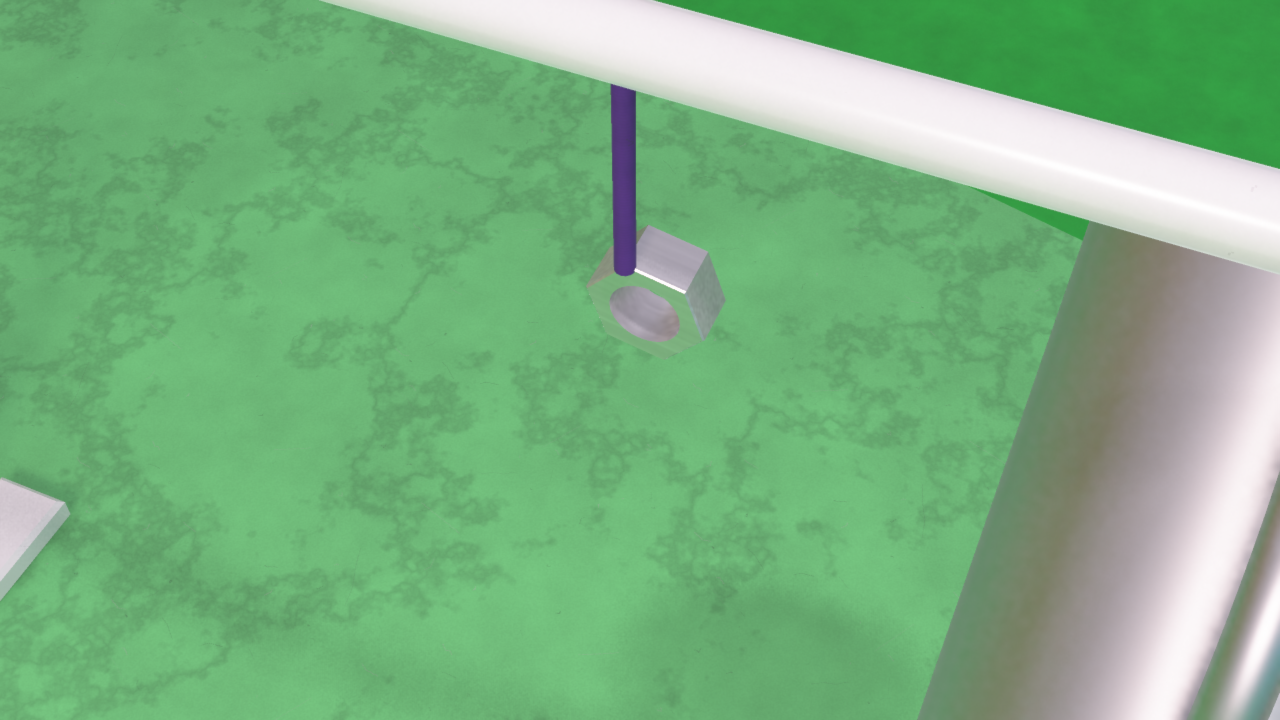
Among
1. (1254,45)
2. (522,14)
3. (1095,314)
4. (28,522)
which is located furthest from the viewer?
(1254,45)

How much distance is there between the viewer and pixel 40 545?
629 mm

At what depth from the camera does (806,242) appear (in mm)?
741

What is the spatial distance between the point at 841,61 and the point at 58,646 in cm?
47.5

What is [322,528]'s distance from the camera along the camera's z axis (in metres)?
0.639

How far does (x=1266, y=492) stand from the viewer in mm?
254

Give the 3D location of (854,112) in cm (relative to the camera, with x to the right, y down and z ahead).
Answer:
(2.9, -3.3, 22.0)

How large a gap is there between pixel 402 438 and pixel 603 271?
404 millimetres

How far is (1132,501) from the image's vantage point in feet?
0.871

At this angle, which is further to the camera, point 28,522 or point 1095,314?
point 28,522

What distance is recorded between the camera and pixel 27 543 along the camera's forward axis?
62.2 cm

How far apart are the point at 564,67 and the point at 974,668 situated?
130 mm

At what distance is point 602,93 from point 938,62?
106.8 cm

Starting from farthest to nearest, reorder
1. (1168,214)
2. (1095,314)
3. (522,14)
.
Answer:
1. (1095,314)
2. (522,14)
3. (1168,214)

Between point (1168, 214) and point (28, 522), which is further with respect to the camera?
point (28, 522)

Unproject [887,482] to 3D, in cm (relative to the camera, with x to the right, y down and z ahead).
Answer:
(9.9, 4.9, 65.4)

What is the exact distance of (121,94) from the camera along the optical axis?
807 mm

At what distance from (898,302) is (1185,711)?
1.525 ft

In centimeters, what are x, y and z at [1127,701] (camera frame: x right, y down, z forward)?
(7.8, 5.5, 26.4)

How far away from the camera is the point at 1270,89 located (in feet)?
5.808

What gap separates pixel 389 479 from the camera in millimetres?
655

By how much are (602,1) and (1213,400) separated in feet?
0.375
